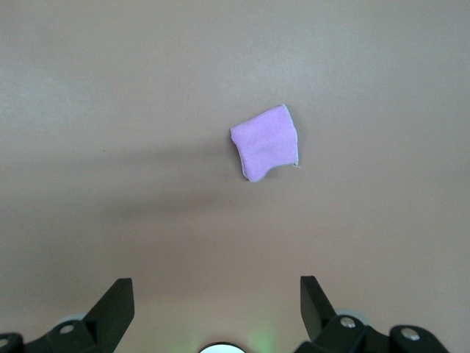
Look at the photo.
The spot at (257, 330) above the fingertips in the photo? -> No
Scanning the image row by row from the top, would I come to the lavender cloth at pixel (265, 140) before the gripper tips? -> Yes
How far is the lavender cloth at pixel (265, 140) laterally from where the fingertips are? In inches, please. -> Right by 2.7 inches
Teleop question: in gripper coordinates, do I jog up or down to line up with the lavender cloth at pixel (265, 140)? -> Up
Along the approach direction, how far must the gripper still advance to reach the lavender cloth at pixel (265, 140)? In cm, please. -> 38.7 centimeters
